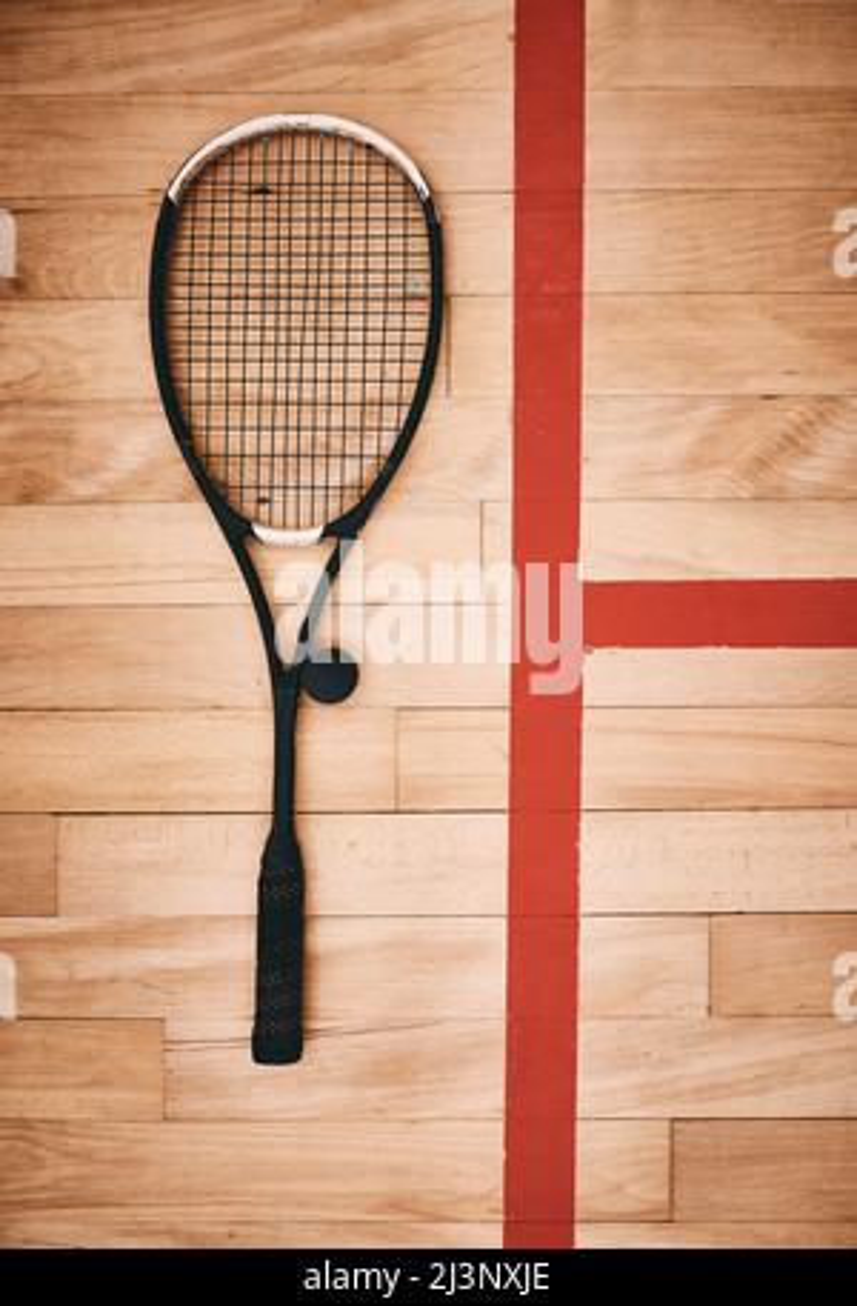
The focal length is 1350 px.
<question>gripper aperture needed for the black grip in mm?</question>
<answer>31 mm</answer>
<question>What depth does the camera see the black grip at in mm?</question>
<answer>978 mm</answer>
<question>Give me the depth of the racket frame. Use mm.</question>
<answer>973 mm</answer>
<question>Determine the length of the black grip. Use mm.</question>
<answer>162 mm</answer>
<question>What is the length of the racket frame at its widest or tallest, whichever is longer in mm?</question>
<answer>683 mm</answer>
